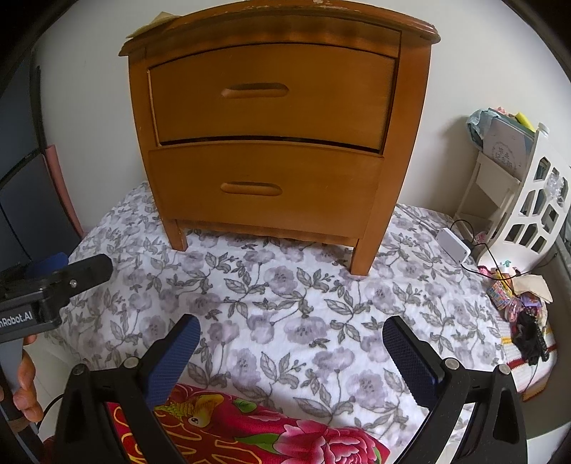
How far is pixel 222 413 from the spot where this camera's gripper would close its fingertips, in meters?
0.170

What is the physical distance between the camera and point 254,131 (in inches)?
11.28

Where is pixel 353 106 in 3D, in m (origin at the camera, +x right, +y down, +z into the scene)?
(0.088, -0.194, 0.240)

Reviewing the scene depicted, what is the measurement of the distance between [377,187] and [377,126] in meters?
0.094

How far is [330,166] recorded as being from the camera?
28.9cm

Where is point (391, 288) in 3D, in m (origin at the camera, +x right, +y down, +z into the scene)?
(0.219, 0.081, 0.426)

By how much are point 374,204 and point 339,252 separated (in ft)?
0.613

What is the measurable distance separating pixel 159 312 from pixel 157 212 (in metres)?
0.369

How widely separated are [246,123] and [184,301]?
339mm

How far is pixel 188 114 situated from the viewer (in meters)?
0.270

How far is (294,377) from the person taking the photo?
0.997 ft

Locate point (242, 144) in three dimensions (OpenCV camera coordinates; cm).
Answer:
(-6.6, -15.0, 27.8)

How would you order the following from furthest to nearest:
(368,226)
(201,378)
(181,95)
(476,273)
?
(476,273), (368,226), (201,378), (181,95)

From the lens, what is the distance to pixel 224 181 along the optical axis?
32.6 cm

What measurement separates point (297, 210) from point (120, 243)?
52.6 cm

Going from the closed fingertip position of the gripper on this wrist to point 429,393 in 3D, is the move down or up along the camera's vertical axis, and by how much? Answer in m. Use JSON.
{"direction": "down", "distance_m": 0.020}

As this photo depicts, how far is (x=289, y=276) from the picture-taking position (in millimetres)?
447

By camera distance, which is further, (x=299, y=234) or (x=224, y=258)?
(x=224, y=258)

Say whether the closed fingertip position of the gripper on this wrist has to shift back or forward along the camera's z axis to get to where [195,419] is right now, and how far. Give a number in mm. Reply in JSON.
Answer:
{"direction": "forward", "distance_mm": 45}

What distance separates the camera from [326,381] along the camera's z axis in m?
0.299

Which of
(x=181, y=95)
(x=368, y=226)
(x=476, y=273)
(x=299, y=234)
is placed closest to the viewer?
(x=181, y=95)

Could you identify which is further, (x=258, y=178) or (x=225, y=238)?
(x=225, y=238)

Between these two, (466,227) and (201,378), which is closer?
(201,378)

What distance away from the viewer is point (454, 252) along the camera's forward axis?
0.487 metres

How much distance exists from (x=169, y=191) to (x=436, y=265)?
0.637m

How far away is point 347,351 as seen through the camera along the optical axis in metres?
0.334

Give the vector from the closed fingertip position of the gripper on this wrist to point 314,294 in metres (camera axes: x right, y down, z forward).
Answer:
(0.049, 0.049, 0.286)
